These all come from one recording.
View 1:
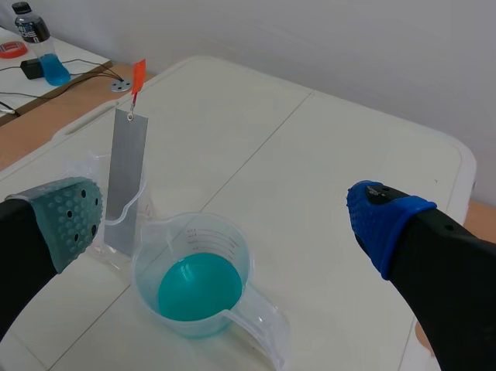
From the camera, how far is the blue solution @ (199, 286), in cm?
29.4
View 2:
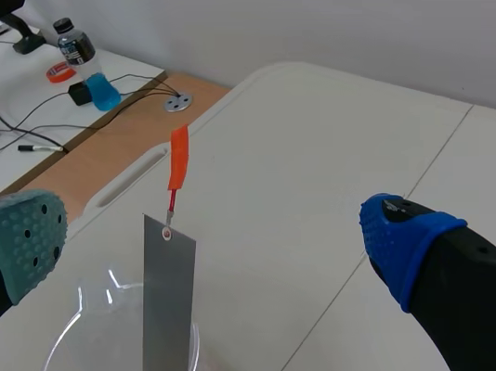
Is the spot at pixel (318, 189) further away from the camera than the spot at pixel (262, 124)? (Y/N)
N
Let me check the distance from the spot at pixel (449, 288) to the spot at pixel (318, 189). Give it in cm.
28.7
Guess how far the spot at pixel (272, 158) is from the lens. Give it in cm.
40.4
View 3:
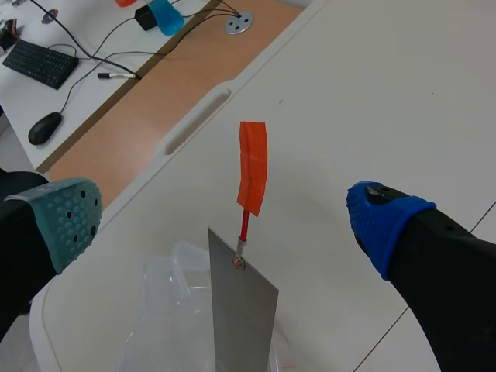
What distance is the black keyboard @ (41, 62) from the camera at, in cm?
96.5
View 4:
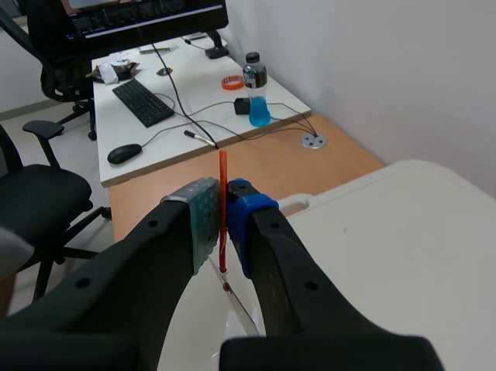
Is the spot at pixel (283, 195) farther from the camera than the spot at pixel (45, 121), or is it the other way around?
spot at pixel (45, 121)
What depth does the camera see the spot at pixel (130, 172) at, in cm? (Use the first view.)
29.5
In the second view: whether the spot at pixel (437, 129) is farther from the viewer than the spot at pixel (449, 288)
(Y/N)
Y
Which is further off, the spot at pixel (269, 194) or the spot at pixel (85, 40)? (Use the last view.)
spot at pixel (85, 40)
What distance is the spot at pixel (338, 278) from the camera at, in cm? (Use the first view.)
33.0
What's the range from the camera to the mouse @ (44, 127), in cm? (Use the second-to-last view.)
79.3
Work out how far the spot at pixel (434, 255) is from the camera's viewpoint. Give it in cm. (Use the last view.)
36.4
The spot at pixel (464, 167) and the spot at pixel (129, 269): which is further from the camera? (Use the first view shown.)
spot at pixel (464, 167)
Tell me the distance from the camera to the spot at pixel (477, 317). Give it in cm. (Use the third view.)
6.2
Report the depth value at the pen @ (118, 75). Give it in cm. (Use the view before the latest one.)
80.8
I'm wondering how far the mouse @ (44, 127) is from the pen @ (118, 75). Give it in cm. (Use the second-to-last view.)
23.7
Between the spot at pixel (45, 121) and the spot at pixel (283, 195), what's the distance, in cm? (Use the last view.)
112.1
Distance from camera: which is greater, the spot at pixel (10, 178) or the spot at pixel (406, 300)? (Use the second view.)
spot at pixel (10, 178)
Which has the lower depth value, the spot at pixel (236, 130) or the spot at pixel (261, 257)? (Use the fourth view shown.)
spot at pixel (261, 257)
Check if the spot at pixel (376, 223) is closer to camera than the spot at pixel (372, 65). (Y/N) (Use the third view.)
Y
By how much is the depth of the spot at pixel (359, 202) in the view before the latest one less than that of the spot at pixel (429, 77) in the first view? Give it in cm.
44.7
